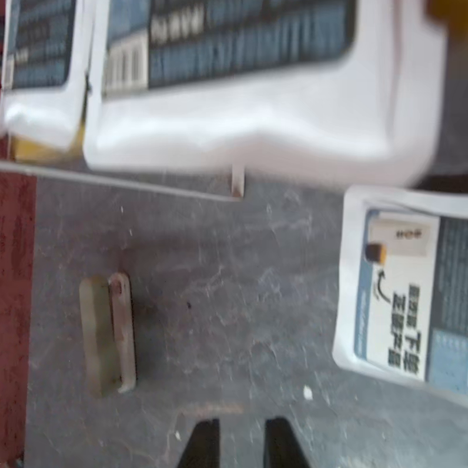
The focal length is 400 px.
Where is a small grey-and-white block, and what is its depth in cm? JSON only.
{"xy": [106, 338], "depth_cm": 37.3}
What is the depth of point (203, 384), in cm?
32.1
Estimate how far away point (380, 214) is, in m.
0.217
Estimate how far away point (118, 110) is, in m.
0.100
